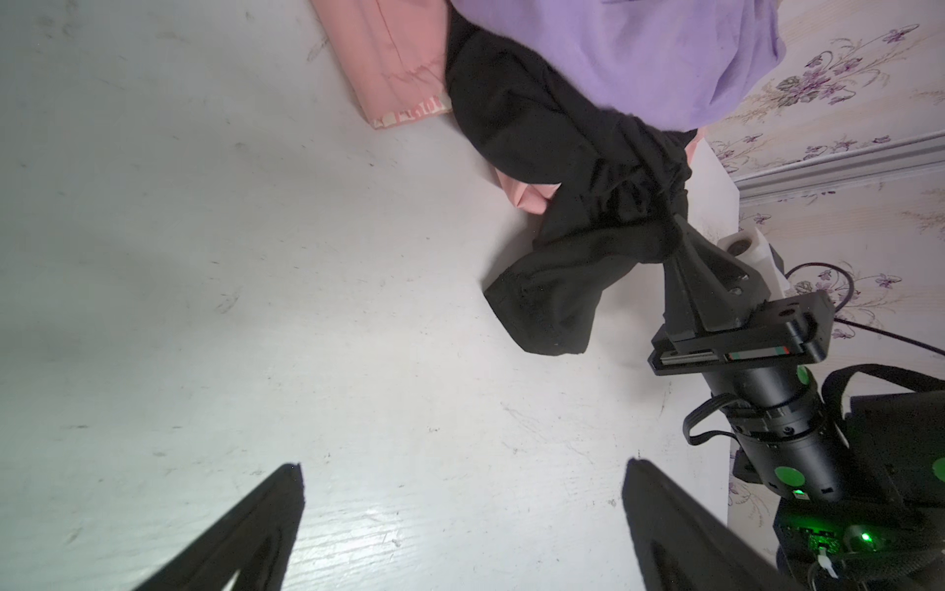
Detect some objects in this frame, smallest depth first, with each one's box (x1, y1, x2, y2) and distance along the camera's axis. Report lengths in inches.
pink cloth: [312, 0, 451, 128]; 6.4 in
purple cloth: [452, 0, 786, 131]; 7.9 in
pink cloth: [493, 128, 705, 215]; 8.4 in

